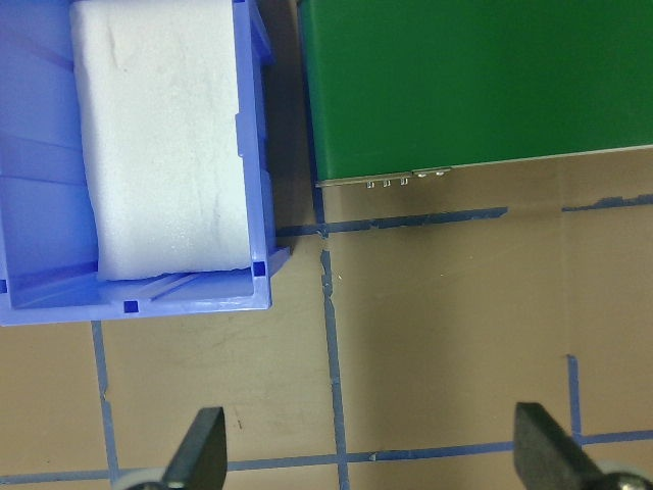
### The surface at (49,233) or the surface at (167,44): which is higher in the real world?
The surface at (49,233)

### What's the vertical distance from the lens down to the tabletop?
About 47.3 cm

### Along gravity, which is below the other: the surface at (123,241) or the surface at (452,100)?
The surface at (123,241)

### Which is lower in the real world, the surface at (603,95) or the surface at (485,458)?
The surface at (485,458)

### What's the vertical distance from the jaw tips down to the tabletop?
About 31.7 cm

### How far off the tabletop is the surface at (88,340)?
About 0.0 cm

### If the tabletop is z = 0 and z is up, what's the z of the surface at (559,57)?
About 7.1 cm

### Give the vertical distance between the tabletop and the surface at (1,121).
About 12.2 cm

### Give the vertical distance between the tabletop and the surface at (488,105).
About 7.2 cm

